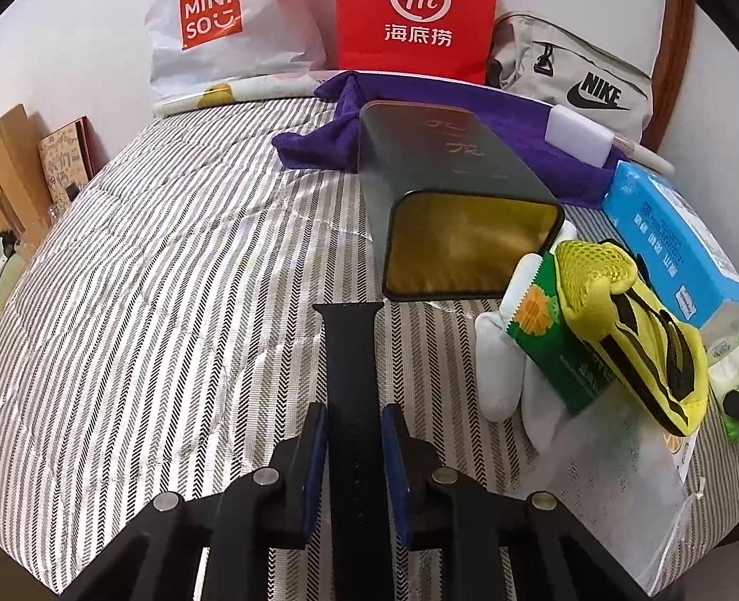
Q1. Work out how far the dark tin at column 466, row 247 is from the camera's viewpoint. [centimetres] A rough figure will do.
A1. 14 cm from the camera.

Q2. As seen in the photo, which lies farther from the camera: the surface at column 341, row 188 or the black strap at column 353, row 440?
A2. The surface at column 341, row 188 is further away.

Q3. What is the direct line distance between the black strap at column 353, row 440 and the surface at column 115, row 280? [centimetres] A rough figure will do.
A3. Around 17 cm, point to point.

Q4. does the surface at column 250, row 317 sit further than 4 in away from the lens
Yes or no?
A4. yes

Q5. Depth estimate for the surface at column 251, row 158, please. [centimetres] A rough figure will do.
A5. Approximately 26 cm.

